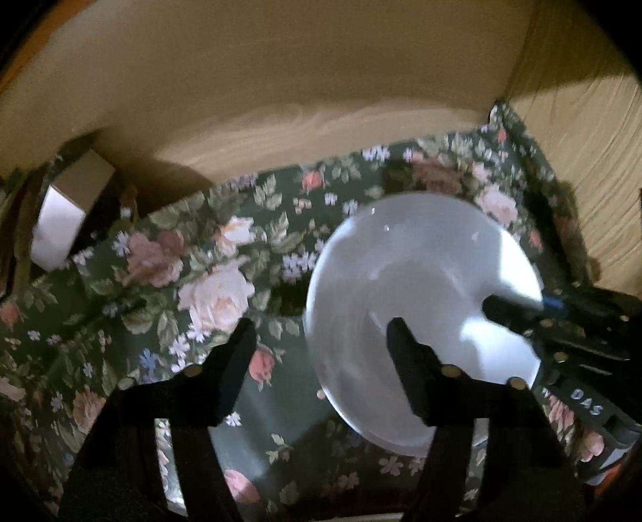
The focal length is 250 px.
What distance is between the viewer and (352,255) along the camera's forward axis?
0.128 m

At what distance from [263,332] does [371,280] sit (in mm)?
74

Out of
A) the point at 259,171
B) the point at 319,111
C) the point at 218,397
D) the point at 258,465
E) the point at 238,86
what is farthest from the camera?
the point at 259,171

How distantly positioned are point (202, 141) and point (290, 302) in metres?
0.144

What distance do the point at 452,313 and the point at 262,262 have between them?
0.448 ft

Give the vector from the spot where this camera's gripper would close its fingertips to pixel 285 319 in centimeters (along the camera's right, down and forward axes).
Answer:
(-2.2, 0.3, 1.8)

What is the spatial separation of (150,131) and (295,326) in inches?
7.05

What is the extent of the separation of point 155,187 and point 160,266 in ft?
0.262

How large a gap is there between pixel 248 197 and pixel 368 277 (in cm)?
11.9

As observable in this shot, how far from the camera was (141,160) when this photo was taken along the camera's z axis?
149mm

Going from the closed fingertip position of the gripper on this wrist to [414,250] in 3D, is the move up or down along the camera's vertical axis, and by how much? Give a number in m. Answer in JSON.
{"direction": "up", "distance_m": 0.040}

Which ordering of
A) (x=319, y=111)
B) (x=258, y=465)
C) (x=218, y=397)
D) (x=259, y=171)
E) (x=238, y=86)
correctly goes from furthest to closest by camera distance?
(x=259, y=171)
(x=319, y=111)
(x=238, y=86)
(x=258, y=465)
(x=218, y=397)

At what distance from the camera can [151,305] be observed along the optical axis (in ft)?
0.477

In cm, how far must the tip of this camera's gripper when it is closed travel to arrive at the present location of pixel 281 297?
3.6

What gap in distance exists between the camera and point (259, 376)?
132 mm

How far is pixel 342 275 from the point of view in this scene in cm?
12.4

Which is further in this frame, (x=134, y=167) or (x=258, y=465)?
(x=134, y=167)

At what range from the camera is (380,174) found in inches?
8.66

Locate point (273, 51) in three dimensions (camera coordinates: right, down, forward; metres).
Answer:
(-0.033, -0.144, 0.123)

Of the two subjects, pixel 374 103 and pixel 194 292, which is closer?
pixel 194 292

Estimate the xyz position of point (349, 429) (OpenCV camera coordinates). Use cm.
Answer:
(1.7, 10.0, 11.9)

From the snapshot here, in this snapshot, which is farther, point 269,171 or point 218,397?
point 269,171

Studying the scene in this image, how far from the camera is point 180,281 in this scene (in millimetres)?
157

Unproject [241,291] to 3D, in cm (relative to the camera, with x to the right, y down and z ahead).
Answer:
(-5.2, 2.1, 15.6)

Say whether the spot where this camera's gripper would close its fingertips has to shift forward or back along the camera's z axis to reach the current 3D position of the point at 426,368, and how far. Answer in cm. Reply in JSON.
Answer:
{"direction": "back", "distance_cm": 5.5}

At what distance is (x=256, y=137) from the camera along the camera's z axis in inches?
7.20

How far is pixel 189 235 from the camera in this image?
16.0 cm
